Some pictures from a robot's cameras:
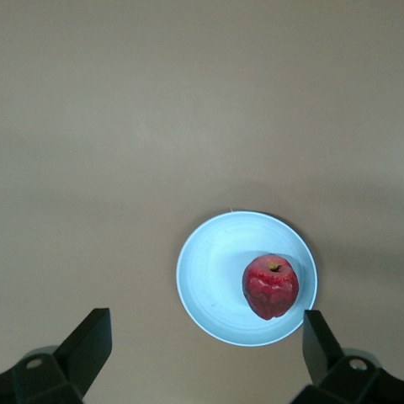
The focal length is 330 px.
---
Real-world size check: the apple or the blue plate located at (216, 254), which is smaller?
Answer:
The apple
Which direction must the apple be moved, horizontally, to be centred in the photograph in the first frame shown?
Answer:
Left
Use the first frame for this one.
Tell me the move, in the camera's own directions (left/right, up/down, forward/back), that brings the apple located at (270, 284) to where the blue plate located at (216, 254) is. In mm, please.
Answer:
70 millimeters to the left, then 27 millimeters up, then 68 millimeters forward
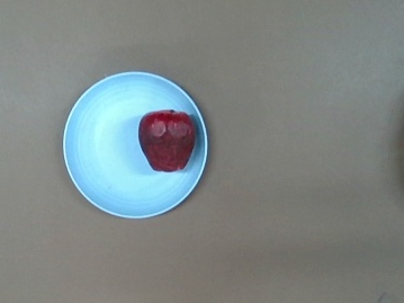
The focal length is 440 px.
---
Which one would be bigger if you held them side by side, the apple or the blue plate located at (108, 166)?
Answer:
The blue plate
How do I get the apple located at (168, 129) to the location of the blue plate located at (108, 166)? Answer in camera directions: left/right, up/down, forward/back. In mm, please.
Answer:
80 millimeters to the left, then 37 millimeters down, then 80 millimeters forward
